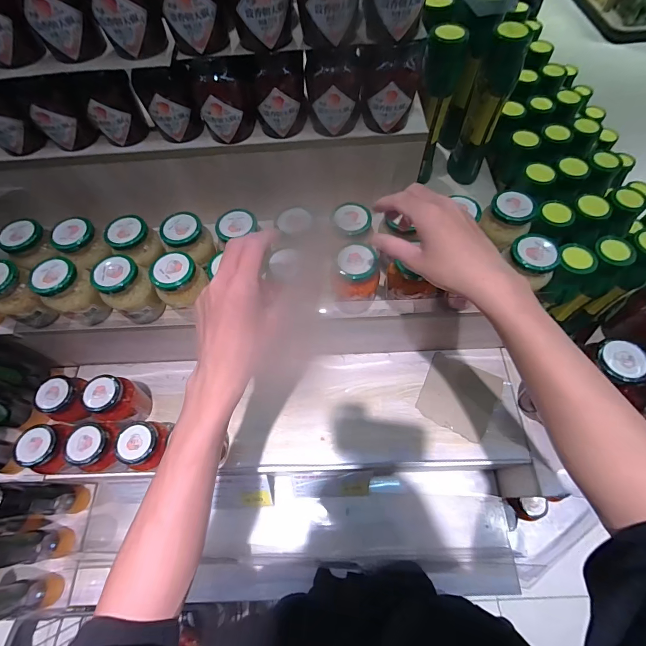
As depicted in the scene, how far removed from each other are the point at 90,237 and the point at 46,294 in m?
0.10

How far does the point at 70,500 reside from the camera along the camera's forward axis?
64.9cm

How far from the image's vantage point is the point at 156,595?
0.946 ft

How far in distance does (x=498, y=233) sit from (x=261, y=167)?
37.1cm

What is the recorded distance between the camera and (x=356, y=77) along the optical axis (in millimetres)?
427

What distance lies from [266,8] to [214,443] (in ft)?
1.42

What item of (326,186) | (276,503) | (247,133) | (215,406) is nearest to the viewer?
(215,406)

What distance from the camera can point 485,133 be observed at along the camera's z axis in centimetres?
55.4

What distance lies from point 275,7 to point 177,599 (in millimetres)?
576

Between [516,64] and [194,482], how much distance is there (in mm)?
652

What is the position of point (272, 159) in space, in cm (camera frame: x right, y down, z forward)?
(-7.8, -25.2, 53.5)

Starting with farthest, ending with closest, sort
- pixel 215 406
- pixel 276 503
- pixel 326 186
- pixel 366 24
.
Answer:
pixel 276 503 > pixel 326 186 > pixel 366 24 > pixel 215 406

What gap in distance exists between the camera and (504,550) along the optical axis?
626 millimetres

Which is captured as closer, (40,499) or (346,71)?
(346,71)

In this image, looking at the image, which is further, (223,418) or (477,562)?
(477,562)

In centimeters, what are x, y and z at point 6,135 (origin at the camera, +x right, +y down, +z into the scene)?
(-42.4, -25.2, 46.4)

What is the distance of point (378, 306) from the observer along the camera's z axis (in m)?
0.54

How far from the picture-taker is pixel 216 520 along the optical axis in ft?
2.20

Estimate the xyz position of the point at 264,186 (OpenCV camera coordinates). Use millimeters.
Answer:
(-95, -222, 565)

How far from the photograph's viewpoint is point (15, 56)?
394mm

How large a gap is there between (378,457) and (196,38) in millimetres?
624

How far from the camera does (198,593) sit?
1.936 ft

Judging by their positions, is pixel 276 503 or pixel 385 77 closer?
pixel 385 77
